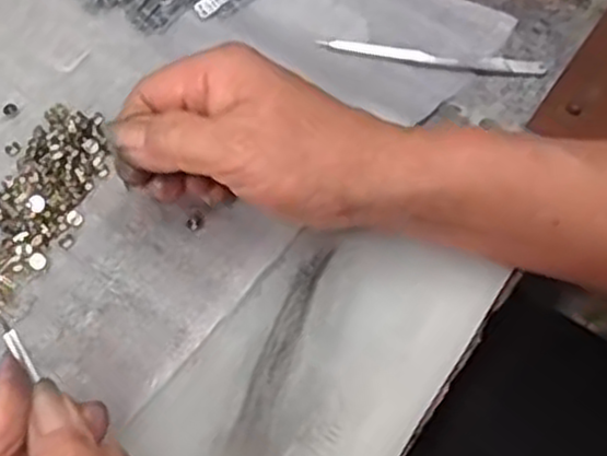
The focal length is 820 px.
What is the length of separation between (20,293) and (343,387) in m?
0.142

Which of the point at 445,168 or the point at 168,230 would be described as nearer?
the point at 445,168

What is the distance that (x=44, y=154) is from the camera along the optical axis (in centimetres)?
36.6

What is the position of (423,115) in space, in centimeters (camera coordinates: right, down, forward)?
(5.5, -5.2, 38.7)

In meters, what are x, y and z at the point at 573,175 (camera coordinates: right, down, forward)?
(0.094, -0.019, 0.302)

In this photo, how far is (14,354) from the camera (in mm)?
271

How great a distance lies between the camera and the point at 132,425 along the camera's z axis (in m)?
0.317

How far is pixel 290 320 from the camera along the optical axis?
34.1cm

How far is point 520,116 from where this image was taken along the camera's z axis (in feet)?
1.298

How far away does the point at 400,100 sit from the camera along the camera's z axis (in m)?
0.388

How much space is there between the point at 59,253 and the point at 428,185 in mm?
163

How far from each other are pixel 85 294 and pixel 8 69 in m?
0.126

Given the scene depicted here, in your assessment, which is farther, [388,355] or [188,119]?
[388,355]

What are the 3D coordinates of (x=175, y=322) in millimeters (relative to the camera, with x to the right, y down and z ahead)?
(-54, 39, 341)

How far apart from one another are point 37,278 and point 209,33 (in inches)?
5.77

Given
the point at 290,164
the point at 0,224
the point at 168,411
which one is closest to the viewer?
the point at 290,164

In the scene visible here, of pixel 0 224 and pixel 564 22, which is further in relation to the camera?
pixel 564 22

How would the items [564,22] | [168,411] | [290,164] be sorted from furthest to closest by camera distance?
[564,22], [168,411], [290,164]

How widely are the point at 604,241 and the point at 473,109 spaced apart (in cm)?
10.7

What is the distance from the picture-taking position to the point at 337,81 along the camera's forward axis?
0.390 meters

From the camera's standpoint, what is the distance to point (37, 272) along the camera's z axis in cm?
34.9

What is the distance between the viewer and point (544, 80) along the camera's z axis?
0.403 m

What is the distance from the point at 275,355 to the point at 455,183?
0.328ft
